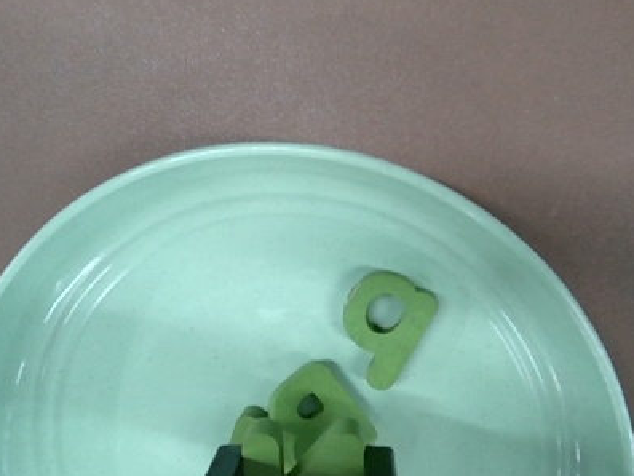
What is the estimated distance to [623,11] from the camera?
170mm

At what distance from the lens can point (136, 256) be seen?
19.1 centimetres

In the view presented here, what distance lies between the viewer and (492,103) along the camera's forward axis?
7.01 inches

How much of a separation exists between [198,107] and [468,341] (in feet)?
0.353

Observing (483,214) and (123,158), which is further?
(123,158)

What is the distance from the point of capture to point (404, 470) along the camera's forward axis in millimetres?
192

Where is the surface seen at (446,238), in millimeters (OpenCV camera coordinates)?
(36, 0, 171)

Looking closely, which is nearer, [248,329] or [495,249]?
[495,249]

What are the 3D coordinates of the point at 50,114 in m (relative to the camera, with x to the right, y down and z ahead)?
(-0.083, -0.038, 0.198)

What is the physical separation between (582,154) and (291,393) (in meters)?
0.110

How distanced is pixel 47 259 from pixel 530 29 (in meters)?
0.152

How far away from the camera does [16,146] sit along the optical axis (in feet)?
0.659

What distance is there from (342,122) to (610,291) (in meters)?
0.094

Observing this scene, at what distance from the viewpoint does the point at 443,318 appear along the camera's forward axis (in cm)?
18.4

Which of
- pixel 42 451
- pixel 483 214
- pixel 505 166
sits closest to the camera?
pixel 483 214

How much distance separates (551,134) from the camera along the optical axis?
0.177 m

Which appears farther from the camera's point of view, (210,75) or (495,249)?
(210,75)

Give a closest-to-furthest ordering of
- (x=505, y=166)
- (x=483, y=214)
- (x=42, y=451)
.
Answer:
(x=483, y=214) < (x=505, y=166) < (x=42, y=451)

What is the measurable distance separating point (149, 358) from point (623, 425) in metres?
0.141

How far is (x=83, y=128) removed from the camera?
19.7 centimetres

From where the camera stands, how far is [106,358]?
200mm

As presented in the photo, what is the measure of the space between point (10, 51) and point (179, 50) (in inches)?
2.14

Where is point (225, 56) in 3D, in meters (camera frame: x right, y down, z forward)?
(-0.027, -0.054, 0.188)
